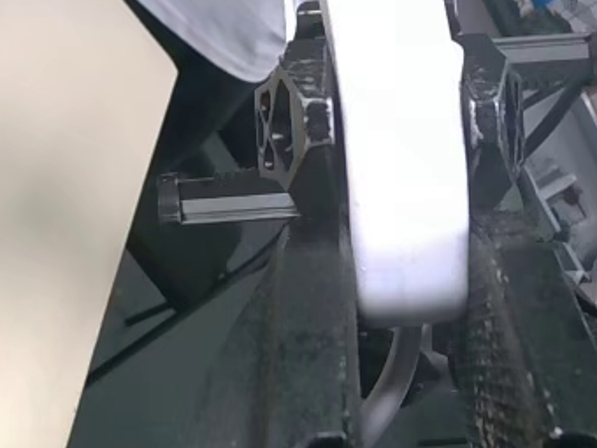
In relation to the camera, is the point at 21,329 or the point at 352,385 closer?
the point at 352,385

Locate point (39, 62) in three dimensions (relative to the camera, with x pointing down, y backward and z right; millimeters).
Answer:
(-112, -478, -178)

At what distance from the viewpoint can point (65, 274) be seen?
41.0 centimetres

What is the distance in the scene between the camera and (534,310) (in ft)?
0.229

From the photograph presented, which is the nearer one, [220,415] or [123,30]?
[220,415]

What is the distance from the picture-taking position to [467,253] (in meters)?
0.081

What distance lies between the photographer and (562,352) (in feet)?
0.218

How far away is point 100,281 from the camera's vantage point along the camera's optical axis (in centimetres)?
43.5

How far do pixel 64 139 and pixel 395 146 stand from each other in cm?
42.3

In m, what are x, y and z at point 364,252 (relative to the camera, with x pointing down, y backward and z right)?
(0.003, -0.080, 0.008)

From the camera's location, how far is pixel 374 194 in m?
0.079

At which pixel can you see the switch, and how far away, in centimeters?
(392,106), 7.9 centimeters

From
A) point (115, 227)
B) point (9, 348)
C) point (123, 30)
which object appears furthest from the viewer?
point (123, 30)

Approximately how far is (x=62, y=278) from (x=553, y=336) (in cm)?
37.4

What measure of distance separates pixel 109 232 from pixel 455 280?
1.351 feet

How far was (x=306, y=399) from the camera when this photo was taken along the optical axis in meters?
0.063

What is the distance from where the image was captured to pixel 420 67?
0.080 metres
